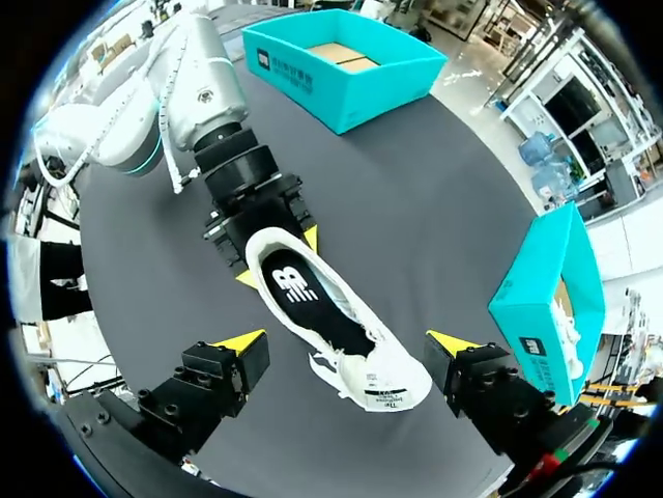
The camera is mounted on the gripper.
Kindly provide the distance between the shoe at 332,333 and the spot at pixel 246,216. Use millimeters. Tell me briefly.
About 176 mm.

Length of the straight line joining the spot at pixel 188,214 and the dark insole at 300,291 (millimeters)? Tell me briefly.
Looks like 240 mm.

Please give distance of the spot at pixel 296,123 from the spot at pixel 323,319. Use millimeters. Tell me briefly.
Close to 344 mm.

